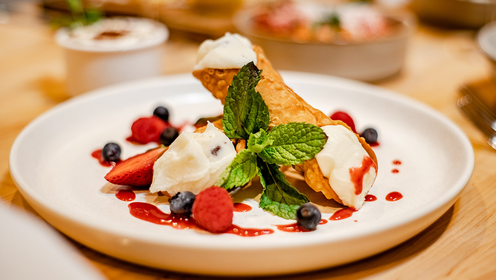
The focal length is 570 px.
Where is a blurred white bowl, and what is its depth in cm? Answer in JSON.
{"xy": [336, 53], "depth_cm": 46.9}
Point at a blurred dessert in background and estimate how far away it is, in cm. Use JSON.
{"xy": [111, 51], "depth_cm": 43.9}
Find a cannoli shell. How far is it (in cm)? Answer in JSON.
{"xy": [281, 112], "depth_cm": 31.3}
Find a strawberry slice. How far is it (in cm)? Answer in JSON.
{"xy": [135, 169], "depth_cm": 30.0}
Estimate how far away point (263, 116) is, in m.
0.304
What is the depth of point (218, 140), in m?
0.297
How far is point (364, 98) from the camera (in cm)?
41.5
